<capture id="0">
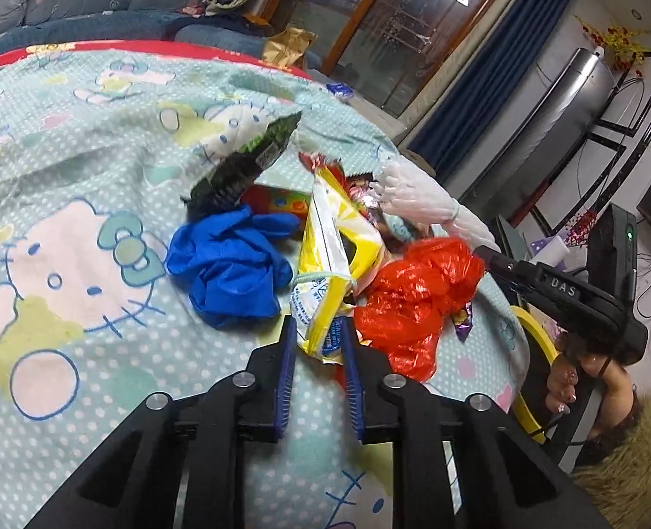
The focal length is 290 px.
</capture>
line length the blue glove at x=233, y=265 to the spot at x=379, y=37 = 2.555 m
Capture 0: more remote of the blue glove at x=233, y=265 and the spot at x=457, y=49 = the spot at x=457, y=49
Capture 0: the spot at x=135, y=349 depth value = 0.092 m
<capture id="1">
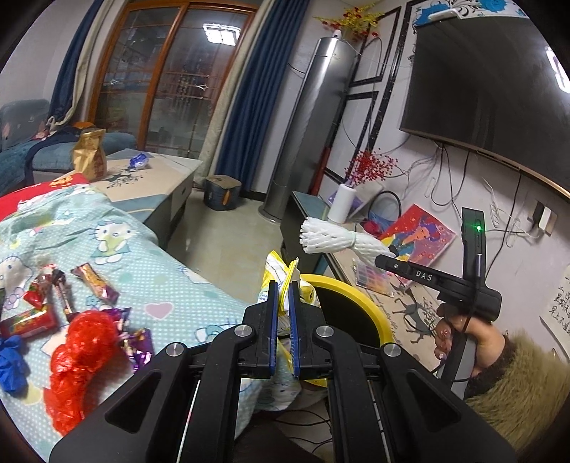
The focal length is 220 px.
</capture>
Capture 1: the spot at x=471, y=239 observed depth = 0.161 m
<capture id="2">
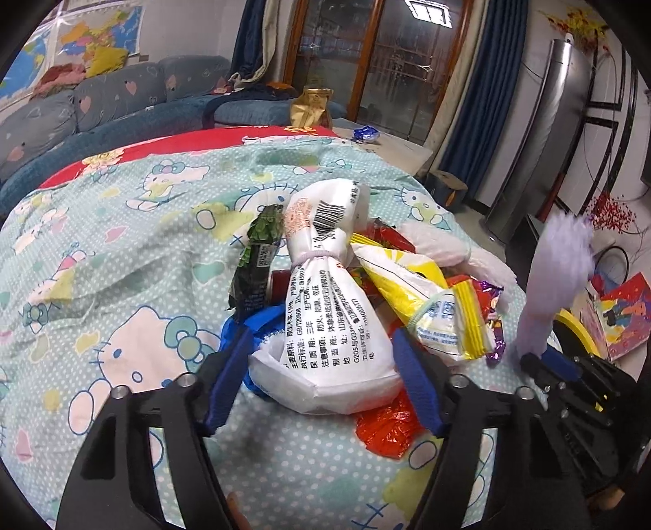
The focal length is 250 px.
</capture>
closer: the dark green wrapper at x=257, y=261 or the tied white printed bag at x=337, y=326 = the tied white printed bag
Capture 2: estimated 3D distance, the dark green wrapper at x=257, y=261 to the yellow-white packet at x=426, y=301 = 0.095 m
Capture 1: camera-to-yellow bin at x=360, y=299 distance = 0.458 m
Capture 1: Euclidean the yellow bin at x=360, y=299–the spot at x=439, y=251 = 0.476 m
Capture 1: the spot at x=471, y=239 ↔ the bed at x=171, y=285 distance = 0.359 m
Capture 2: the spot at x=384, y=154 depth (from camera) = 1.036 m
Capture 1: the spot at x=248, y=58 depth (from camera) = 1.476 m
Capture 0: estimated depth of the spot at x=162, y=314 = 0.107 m
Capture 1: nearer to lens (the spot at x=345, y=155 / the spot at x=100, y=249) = the spot at x=100, y=249
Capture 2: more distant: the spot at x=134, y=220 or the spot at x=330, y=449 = the spot at x=134, y=220
